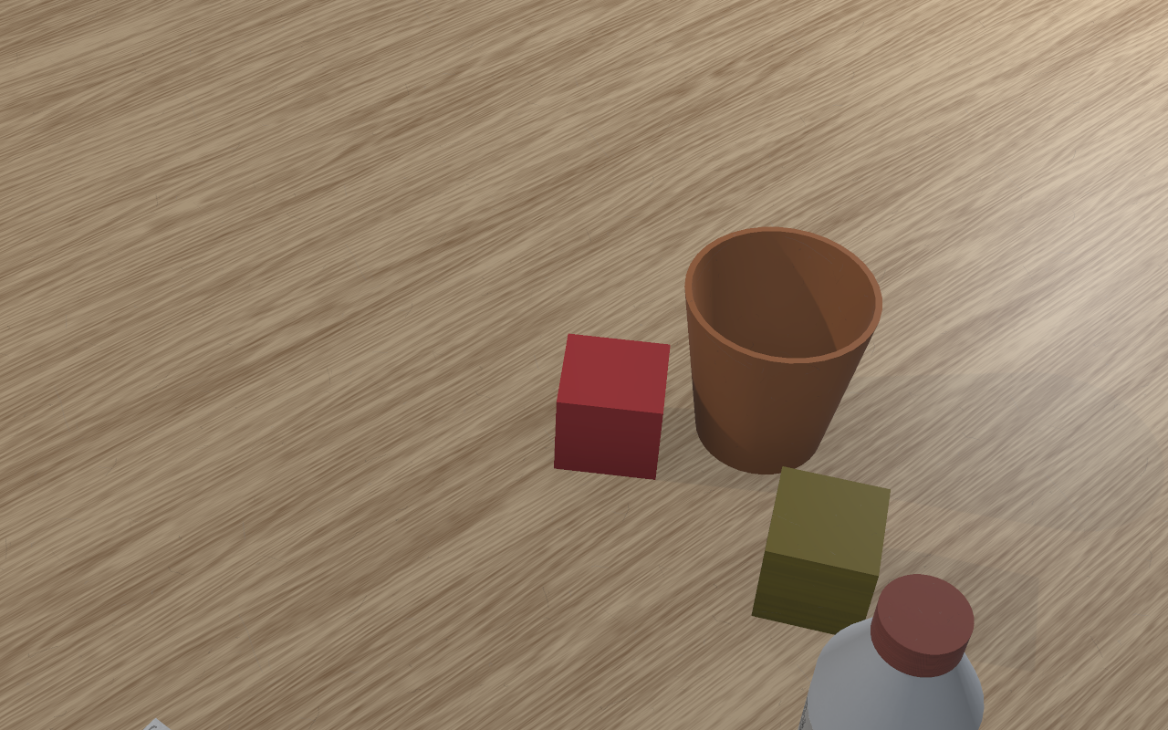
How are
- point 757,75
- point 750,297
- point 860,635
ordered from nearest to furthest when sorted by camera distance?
point 860,635 → point 750,297 → point 757,75

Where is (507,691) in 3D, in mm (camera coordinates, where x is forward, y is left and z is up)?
(607, 31, -132)

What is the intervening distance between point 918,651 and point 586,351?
261 millimetres

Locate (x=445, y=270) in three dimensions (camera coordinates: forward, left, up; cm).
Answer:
(77.8, 7.2, 4.9)

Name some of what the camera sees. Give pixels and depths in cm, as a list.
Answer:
- cube (821, 551): 60.5 cm

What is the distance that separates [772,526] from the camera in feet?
2.011

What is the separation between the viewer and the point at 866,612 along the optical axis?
24.26 inches

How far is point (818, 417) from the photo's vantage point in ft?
2.174

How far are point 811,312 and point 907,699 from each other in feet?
0.849

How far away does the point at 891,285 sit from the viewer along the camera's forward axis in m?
0.784

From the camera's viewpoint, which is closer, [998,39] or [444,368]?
[444,368]

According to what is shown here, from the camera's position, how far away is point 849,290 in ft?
2.207

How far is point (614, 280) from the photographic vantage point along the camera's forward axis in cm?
77.8

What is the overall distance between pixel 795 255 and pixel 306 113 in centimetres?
33.0

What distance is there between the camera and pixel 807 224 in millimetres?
815

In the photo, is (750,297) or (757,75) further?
(757,75)

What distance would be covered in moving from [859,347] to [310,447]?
0.834ft

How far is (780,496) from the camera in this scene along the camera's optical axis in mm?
624
